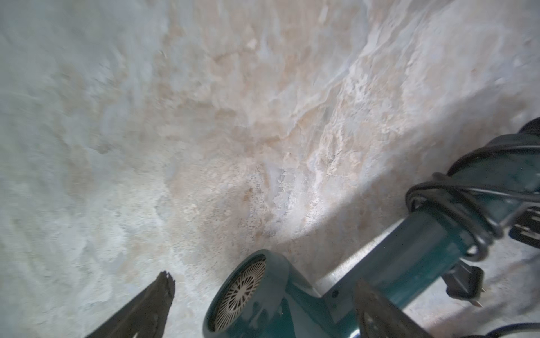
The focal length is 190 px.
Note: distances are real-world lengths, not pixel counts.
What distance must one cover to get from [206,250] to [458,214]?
172 mm

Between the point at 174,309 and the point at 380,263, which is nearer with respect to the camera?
the point at 380,263

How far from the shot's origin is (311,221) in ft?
0.498

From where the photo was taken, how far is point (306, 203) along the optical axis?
149 millimetres

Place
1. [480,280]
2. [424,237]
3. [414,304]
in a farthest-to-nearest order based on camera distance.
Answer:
[414,304] > [480,280] > [424,237]

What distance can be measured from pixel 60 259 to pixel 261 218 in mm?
175

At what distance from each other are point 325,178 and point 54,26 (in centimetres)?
21.7

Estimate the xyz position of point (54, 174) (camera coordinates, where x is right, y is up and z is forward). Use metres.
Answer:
(-0.163, 0.002, 0.147)

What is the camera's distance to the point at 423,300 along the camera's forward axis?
163mm

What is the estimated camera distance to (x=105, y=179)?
14.8 centimetres

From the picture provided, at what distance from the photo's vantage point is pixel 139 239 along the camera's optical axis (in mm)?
156

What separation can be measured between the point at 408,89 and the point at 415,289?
0.409 ft

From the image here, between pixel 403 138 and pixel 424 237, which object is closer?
pixel 424 237

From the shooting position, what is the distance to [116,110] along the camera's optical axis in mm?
139

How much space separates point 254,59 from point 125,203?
144mm

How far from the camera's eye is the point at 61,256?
0.159m

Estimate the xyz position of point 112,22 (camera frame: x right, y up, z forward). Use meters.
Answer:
(-0.103, 0.099, 0.129)

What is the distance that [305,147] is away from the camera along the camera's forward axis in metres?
0.142

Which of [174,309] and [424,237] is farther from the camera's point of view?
[174,309]

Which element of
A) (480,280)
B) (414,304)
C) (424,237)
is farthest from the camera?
(414,304)

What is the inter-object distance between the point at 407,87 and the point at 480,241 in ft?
0.327

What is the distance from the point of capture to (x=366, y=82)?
0.441 ft

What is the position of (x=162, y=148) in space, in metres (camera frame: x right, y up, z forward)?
(-0.076, 0.020, 0.143)
